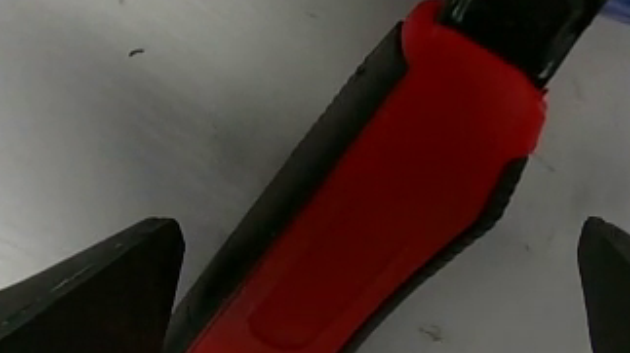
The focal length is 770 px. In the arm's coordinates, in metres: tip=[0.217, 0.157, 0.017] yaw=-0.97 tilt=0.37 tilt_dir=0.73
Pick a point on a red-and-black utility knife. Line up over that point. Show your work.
Red-and-black utility knife: at (406, 170)
Spot straight below the gripper: (377, 238)
Offset right in the image ≈ 0.006 m
Offset up in the image ≈ 0.026 m
Image right, in the arm's axes = (cos(yaw), sin(yaw)) = (cos(-0.97), sin(-0.97)) = (0.565, -0.825)
Image up, in the arm's axes = (-sin(yaw), cos(yaw)) = (0.825, 0.565)
Move = offset right · image right + offset up · image up = 0.006 · (0.565, -0.825) + 0.026 · (0.825, 0.565) = (0.025, 0.010) m
Goal = tip + move = (0.217, 0.157) + (0.025, 0.010) = (0.242, 0.167) m
Length of the move = √(0.025² + 0.010²) = 0.027 m
Already lined up (within 0.02 m)? 0.027 ≥ 0.02, so no
